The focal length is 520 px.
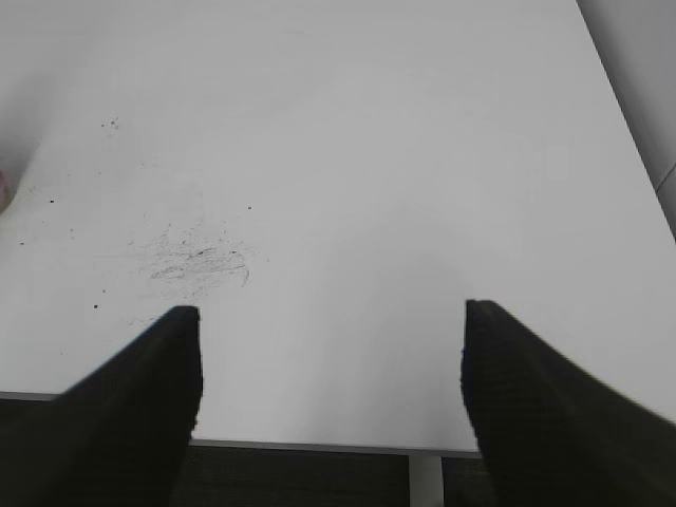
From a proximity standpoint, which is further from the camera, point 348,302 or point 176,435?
point 348,302

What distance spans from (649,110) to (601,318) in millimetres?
263

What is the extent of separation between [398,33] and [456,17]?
0.247 feet

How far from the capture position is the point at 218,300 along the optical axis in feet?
1.27

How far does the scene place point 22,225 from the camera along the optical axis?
426mm

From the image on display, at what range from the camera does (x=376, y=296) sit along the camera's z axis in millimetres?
390

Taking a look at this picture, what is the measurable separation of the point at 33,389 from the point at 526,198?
1.312ft

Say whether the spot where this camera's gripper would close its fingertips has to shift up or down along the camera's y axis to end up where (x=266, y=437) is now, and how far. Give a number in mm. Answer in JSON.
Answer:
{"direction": "down", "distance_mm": 104}

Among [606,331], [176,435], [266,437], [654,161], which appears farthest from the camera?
[654,161]

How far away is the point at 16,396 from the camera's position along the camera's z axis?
1.140 feet

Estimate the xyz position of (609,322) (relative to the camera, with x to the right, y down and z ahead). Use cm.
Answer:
(19.6, 6.4, 38.0)

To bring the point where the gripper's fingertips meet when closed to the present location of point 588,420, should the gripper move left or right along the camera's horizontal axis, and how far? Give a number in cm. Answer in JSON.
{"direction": "right", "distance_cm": 3.6}

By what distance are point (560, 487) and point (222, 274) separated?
0.35 meters

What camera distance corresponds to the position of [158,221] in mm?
429

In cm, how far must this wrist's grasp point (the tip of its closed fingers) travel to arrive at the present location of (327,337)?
25.4

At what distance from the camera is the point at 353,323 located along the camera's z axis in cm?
37.7

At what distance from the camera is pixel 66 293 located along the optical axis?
15.32 inches

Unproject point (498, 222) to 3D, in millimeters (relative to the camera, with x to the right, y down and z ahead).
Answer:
(131, -10, 431)

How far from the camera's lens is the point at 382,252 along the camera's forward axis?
412 mm

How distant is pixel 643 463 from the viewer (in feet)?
0.20

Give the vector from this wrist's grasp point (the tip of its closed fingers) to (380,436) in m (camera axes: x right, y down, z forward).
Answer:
(0.027, 0.104, 0.211)

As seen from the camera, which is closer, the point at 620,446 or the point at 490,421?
the point at 620,446

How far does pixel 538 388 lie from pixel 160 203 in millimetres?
404

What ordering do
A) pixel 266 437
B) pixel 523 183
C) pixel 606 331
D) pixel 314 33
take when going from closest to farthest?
pixel 266 437, pixel 606 331, pixel 523 183, pixel 314 33

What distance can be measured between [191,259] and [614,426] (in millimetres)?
370

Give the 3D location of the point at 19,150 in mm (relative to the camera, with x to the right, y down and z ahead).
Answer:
(-291, -76, 475)

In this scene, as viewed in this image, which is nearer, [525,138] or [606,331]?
[606,331]
